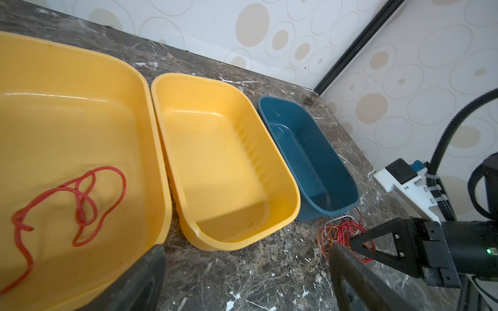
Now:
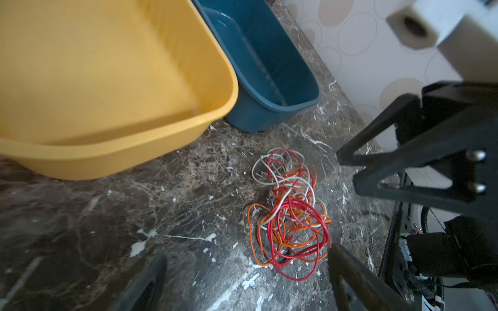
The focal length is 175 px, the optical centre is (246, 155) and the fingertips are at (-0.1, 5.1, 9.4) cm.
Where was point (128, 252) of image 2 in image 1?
[225, 307]
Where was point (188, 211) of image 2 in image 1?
[258, 283]
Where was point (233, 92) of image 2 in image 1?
[297, 203]
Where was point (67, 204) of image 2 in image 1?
[198, 265]
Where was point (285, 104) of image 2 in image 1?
[331, 207]
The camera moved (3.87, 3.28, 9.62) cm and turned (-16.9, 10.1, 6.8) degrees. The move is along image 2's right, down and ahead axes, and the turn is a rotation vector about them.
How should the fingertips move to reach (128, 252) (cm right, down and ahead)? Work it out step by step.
In image 1: (225, 307)
Lens distortion: small
Corrected for the turn = (225, 307) rotated by (16.9, -10.1, -6.8) degrees = (212, 238)
Shift in x = 212 - 128 = 84 px
Pixels from centre = 212 - 246 = -34 px
Depth = (focal length * move right - pixels from centre * move ahead) / shift = (175 * 3.87 - (-34) * 9.62) / 84 = (677.25 - (-327.08)) / 84 = 1004.33 / 84 = 12.0 cm
Right of the camera ~ -8.2 cm
Down from the camera ~ 6.3 cm
Offset = (right, down, depth) - fingertips = (-8.2, 6.3, 12.0) - (-0.1, 5.1, 9.4) = (-8.1, 1.2, 2.6) cm
Would the fingertips close on that exact spot? no
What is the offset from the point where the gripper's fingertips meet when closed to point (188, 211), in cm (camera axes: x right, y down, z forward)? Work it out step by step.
In image 1: (258, 283)
Lens distortion: small
Corrected for the turn = (258, 283) rotated by (16.9, -10.1, -6.8) degrees = (238, 216)
Shift in x = 238 - 188 = 50 px
Pixels from centre = 238 - 246 = -8 px
Depth = (focal length * move right - pixels from centre * move ahead) / shift = (175 * 3.87 - (-8) * 9.62) / 50 = (677.25 - (-76.96)) / 50 = 754.21 / 50 = 15.1 cm
Right of the camera ~ -5.0 cm
Down from the camera ~ 4.6 cm
Offset = (right, down, depth) - fingertips = (-5.0, 4.6, 15.1) - (-0.1, 5.1, 9.4) = (-4.9, -0.5, 5.7) cm
Would the fingertips close on that exact spot? no
